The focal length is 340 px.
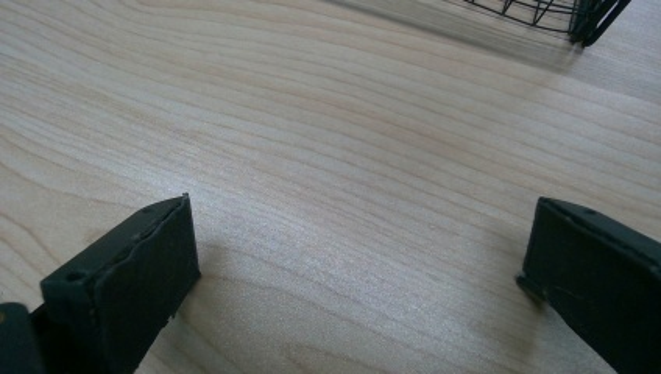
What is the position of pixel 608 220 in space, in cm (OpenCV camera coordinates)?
(5.8, 0.7, 7.0)

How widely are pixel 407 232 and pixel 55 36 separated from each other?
16.2 centimetres

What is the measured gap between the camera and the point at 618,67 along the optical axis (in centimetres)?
13.5

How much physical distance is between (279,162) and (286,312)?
0.05 meters

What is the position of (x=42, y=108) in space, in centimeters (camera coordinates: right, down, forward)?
(-10.6, -2.9, 12.4)

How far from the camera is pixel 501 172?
0.374 feet

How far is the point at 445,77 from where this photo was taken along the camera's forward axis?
132 mm

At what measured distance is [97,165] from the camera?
0.374 feet

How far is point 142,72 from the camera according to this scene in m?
0.13

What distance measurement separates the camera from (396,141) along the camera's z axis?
119mm

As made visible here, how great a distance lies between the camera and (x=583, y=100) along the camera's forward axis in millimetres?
127

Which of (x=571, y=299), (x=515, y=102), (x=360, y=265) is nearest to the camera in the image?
(x=571, y=299)

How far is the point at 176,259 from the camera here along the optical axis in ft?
0.25

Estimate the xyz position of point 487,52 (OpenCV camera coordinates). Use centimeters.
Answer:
(6.4, -5.5, 13.8)

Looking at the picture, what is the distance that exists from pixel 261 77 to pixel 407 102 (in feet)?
0.19

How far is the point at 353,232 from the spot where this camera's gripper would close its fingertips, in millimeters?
11

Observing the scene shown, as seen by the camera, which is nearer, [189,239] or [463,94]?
[189,239]

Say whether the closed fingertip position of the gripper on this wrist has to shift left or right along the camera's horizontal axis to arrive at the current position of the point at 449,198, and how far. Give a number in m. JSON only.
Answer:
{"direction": "right", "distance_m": 0.030}

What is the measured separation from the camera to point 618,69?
0.440 feet

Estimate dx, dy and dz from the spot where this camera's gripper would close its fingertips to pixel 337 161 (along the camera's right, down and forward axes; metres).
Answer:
(-0.006, -0.015, 0.003)

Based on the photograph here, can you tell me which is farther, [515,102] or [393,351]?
[515,102]

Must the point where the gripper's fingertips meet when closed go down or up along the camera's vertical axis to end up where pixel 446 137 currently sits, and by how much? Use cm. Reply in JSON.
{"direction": "up", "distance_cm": 2.4}

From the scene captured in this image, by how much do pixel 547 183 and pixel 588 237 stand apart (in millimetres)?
51

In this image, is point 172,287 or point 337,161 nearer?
point 172,287

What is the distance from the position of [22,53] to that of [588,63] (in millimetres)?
228

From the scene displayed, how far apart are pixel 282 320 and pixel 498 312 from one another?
0.198 feet

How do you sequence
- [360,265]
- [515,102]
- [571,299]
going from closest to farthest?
[571,299] → [360,265] → [515,102]
